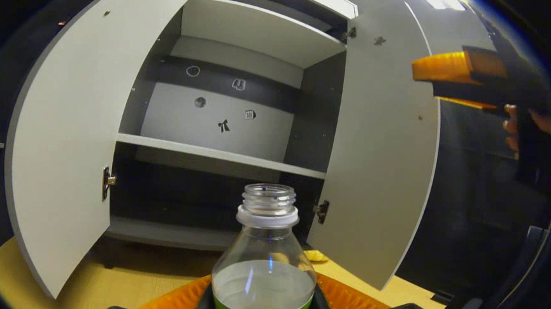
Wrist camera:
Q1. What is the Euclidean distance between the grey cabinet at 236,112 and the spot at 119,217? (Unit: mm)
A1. 503 mm

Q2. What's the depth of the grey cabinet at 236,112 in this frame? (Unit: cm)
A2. Roughly 66.4 cm.

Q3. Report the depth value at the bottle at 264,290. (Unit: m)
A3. Looks like 0.082 m.

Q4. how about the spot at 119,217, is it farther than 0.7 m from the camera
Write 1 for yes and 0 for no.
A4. 0

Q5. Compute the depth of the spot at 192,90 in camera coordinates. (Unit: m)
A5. 0.599 m or so.

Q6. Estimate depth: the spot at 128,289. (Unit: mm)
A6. About 244 mm.

